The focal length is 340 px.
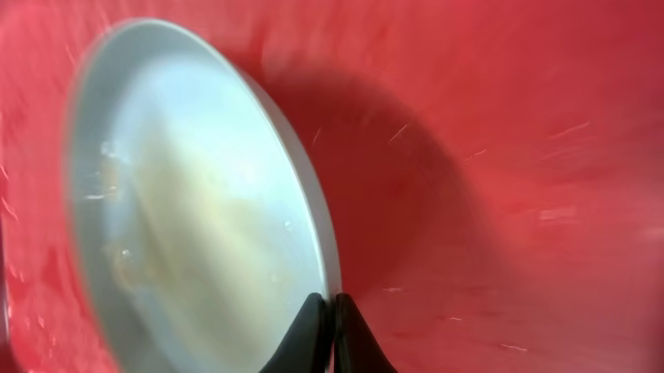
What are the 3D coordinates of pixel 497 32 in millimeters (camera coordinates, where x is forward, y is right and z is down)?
(144, 73, -66)

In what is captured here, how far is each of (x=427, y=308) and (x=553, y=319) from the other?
0.054 metres

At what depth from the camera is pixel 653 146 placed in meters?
0.134

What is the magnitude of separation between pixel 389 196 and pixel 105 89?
0.425 ft

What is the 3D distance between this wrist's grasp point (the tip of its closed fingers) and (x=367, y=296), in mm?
81

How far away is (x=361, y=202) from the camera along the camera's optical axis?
0.547ft

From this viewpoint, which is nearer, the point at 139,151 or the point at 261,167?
the point at 261,167

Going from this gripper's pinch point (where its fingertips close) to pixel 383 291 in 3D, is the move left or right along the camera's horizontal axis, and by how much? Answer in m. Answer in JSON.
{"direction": "right", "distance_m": 0.027}

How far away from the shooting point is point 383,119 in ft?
0.526

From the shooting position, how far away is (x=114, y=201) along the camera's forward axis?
14.6cm

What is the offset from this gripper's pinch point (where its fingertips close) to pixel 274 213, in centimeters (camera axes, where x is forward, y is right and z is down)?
(1.4, -1.7, -2.6)

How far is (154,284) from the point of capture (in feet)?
0.472

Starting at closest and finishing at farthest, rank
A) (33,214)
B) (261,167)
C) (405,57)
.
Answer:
(261,167) → (405,57) → (33,214)

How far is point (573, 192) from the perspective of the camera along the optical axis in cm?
14.3

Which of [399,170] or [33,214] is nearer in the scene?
[399,170]

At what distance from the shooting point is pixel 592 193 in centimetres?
14.1

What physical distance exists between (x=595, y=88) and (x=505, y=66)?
36 mm

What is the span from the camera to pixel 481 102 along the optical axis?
0.149 metres

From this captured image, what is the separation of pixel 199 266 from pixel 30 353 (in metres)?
0.215

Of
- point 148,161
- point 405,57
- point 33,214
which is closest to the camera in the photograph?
point 148,161

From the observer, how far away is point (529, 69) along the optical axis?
143 millimetres

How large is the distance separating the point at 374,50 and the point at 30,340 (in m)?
0.301

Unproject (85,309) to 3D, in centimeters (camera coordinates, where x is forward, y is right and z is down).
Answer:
(22.1, -16.1, 8.2)

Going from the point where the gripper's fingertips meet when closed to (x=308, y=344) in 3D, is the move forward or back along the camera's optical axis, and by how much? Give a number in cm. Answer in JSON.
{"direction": "back", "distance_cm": 3.0}

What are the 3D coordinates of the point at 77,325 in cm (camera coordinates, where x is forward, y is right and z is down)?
(22.4, -17.0, 9.5)

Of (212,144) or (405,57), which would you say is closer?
(212,144)
